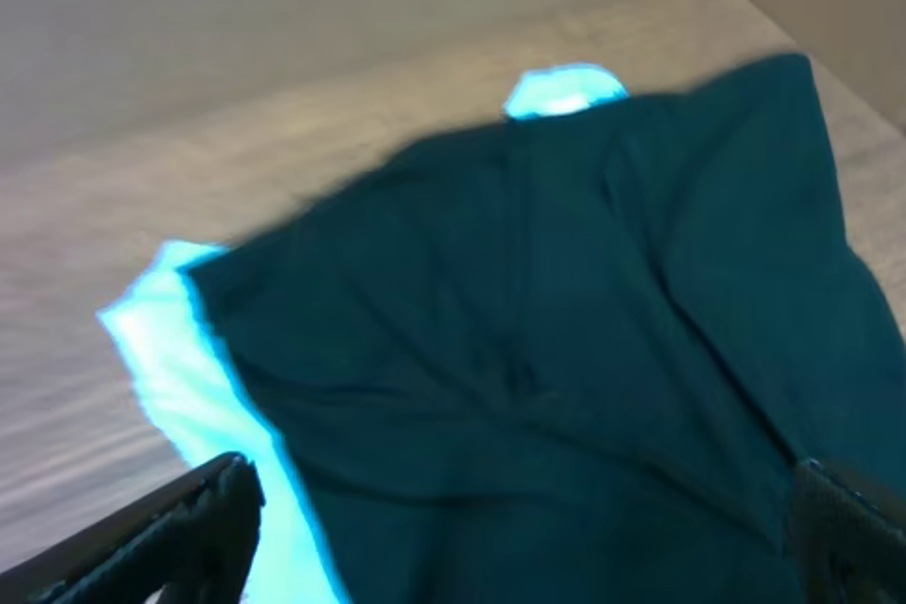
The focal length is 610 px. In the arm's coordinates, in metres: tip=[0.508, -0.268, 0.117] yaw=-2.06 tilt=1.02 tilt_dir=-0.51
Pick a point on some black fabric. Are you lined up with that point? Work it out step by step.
Black fabric: pixel (558, 332)
Where the gripper would land, going straight down: (506, 576)
Error right in the image: about 0.017 m
Error up in the image: about 0.084 m
Image right, in the arm's axes = (cos(yaw), sin(yaw)) = (cos(-2.06), sin(-2.06)) = (-0.470, -0.883)
Image up, in the arm's axes = (-sin(yaw), cos(yaw)) = (0.883, -0.470)
Move = error right * image right + error up * image up = 0.017 * (-0.470, -0.883) + 0.084 * (0.883, -0.470) = (0.066, -0.054) m
Target = tip + move = (0.508, -0.268) + (0.066, -0.054) = (0.574, -0.322) m
Length of the move = sqrt(0.066^2 + (-0.054)^2) = 0.085 m
Lined up (within 0.02 m)? 0.085 >= 0.02, so no
